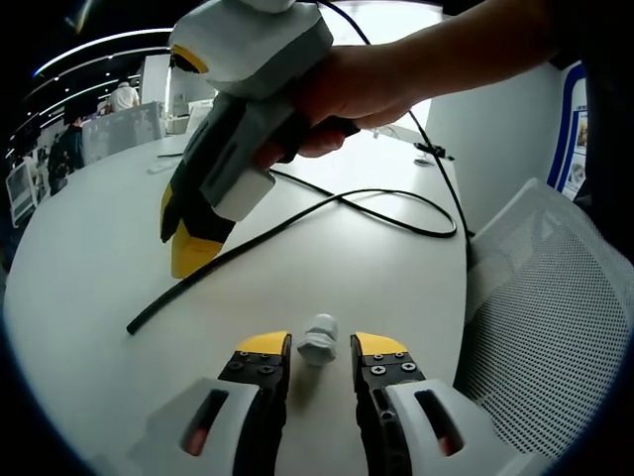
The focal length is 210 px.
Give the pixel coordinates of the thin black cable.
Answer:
[244,247]

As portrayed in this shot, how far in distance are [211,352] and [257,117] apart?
5.45 inches

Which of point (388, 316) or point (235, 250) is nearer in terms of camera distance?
point (388, 316)

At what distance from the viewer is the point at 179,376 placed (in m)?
0.088

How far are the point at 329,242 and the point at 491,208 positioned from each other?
2.458m

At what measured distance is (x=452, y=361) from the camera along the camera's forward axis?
122mm

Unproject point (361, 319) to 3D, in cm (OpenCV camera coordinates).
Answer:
(3.1, 6.1, 15.1)

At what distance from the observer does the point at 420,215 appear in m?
0.329

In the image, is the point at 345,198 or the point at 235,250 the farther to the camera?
the point at 345,198

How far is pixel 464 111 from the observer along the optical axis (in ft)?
4.860

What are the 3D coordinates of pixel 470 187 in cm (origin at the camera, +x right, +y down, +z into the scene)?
(163.3, -57.8, 182.1)

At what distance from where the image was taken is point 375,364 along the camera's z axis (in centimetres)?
7.7

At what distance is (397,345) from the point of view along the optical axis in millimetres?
92

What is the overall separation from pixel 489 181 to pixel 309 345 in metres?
2.481

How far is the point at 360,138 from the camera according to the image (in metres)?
1.092

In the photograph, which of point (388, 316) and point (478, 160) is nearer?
point (388, 316)

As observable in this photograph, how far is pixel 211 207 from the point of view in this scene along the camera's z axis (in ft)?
0.348

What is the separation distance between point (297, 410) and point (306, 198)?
0.269m
